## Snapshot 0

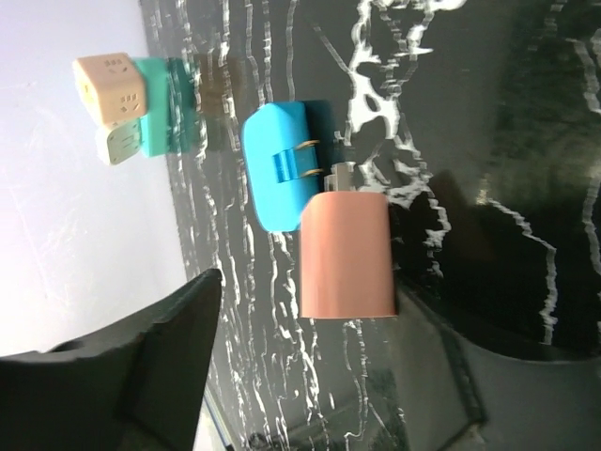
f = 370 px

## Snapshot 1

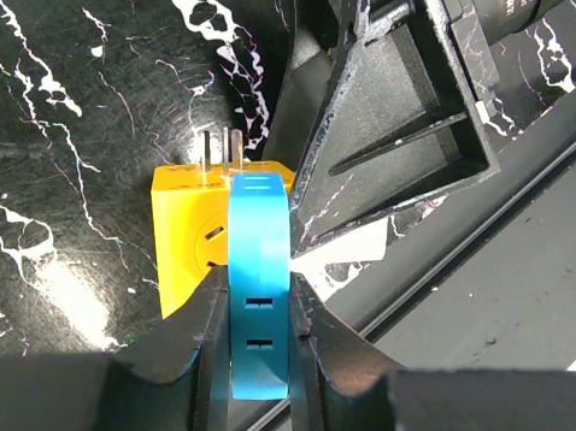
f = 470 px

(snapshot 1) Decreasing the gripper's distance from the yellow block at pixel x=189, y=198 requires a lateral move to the left.
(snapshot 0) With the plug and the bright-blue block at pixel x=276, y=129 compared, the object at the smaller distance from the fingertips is the bright-blue block.
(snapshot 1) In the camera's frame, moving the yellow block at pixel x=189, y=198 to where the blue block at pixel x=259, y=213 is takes 0.026 m to the right, 0.006 m down and 0.049 m back.
